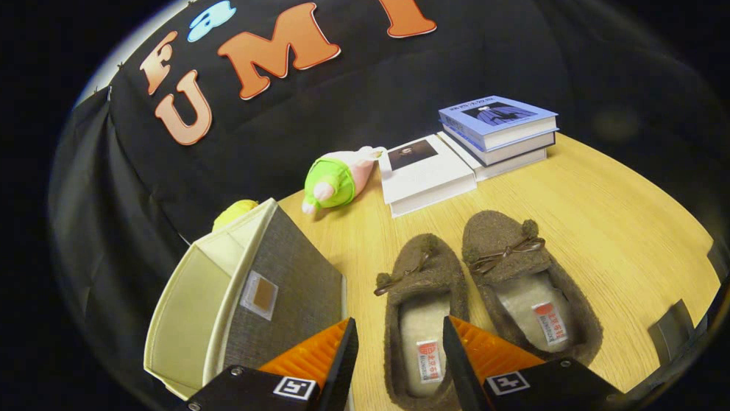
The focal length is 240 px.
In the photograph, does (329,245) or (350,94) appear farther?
(350,94)

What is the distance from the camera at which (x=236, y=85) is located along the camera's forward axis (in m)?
0.63

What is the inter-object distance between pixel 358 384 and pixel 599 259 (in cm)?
31.9

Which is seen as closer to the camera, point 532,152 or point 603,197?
point 603,197

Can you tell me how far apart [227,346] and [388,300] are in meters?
0.16

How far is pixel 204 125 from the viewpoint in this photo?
0.70 metres

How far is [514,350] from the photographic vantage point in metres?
0.08

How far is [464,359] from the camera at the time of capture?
3.13 inches

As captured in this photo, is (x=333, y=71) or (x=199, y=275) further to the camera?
(x=333, y=71)

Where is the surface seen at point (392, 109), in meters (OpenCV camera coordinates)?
(0.078, -0.353, 0.711)

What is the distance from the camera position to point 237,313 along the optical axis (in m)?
0.14

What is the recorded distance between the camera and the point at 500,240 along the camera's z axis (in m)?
0.20

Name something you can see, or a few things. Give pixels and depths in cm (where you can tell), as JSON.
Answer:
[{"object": "wooden worktop", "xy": [625, 241]}, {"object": "storage box", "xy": [250, 299], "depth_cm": 16.3}, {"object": "plush toy", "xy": [335, 181], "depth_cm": 47.3}]

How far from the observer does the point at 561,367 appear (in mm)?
47

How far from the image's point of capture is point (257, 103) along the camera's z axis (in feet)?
2.23

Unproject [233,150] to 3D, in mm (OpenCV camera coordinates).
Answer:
(-480, -231, 764)

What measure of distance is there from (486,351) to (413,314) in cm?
14.4

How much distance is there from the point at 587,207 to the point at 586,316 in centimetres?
21.9
